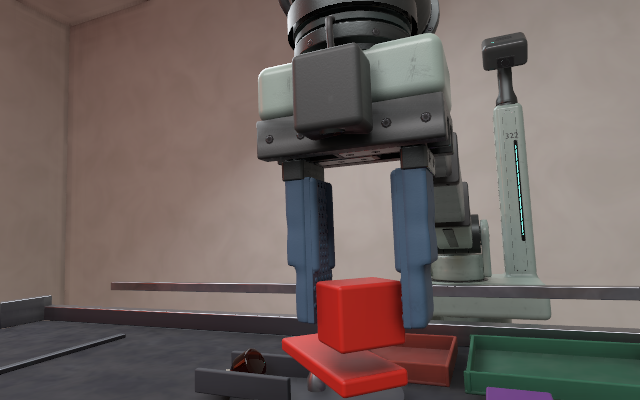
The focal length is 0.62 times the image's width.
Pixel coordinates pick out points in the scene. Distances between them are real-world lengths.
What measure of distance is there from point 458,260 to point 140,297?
3013 millimetres

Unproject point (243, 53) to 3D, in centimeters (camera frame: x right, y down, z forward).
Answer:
(-59.6, -114.2, 314.8)

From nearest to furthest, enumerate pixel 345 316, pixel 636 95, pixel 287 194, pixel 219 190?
1. pixel 345 316
2. pixel 287 194
3. pixel 636 95
4. pixel 219 190

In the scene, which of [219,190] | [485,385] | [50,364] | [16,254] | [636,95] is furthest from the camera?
[16,254]

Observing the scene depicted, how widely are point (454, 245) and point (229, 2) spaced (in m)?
2.96

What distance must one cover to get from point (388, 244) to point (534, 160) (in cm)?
98.6

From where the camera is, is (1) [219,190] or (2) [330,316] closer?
(2) [330,316]

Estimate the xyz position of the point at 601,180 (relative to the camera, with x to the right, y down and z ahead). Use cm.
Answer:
(152.8, -10.6, 219.1)

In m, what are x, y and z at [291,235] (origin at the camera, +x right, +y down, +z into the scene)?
(-0.015, 0.018, 0.210)

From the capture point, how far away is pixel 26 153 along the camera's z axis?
3.50 meters

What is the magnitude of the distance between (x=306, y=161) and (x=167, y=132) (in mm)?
3460

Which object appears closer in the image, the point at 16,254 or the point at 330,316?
the point at 330,316

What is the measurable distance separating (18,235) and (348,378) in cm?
410.2

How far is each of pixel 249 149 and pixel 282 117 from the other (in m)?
2.92

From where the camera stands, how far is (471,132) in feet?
8.08

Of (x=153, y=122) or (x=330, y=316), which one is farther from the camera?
(x=153, y=122)

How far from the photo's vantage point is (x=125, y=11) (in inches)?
144.76

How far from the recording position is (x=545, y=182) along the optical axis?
7.521ft

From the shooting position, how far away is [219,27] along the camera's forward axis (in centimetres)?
325.5

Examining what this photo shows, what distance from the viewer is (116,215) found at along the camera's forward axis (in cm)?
354.1

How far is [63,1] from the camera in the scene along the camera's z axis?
11.622ft

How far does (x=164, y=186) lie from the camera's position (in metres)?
3.36

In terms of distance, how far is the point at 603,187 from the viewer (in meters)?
2.19
